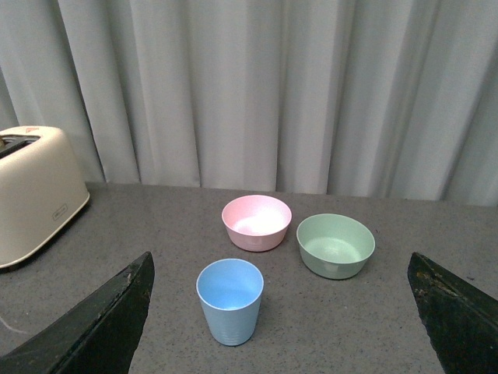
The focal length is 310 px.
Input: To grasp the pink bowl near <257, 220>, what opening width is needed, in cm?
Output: I'd say 11.2 centimeters.
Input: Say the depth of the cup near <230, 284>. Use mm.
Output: 401 millimeters.
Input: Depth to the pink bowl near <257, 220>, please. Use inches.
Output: 23.1 inches from the camera.
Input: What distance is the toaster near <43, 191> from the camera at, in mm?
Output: Close to 511 millimeters.
